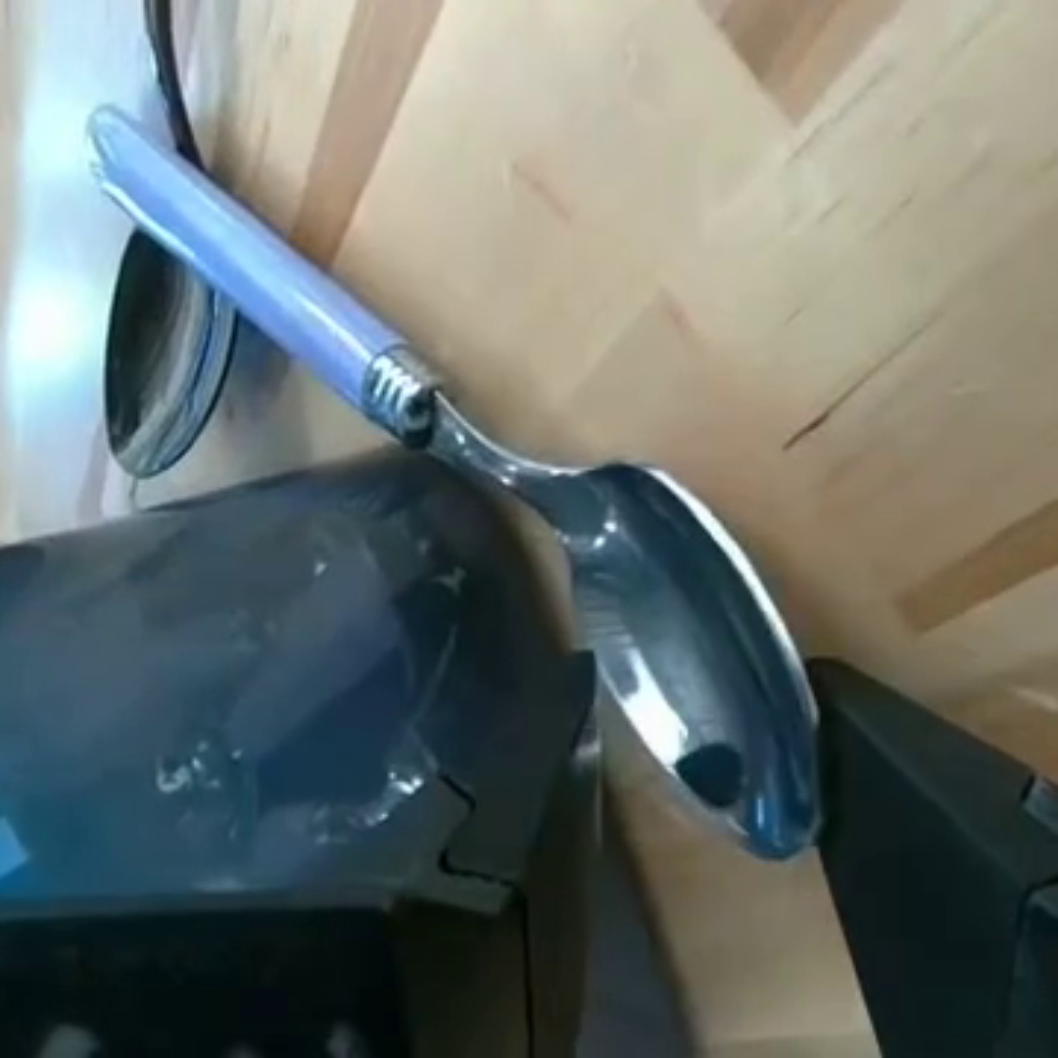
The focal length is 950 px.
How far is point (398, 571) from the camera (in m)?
0.128
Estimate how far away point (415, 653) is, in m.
0.125
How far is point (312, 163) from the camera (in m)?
0.140
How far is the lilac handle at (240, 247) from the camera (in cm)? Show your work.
Actual size ≈ 1.2 cm
Endpoints: (212, 283), (261, 223)
Size in the image = sqrt((261 - 212)^2 + (283 - 223)^2) = 77 px
Distance = focal length * actual size / size in the image = 950 * 1.2 / 77 = 14.8 cm
